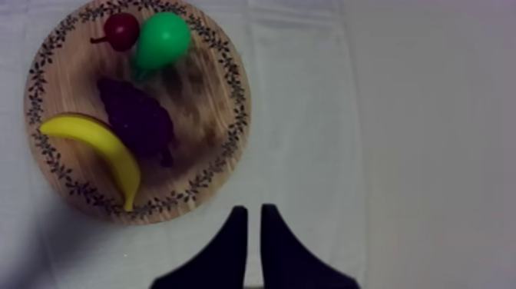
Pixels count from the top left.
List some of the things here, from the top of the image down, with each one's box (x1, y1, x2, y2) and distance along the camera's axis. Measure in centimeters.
1. round wooden board: [25, 0, 250, 224], 39.3 cm
2. white cloth: [0, 0, 366, 289], 47.0 cm
3. green pear: [134, 12, 191, 79], 31.5 cm
4. red cherry: [91, 13, 140, 51], 30.4 cm
5. purple grape bunch: [97, 78, 176, 167], 30.8 cm
6. yellow banana: [40, 114, 141, 211], 31.5 cm

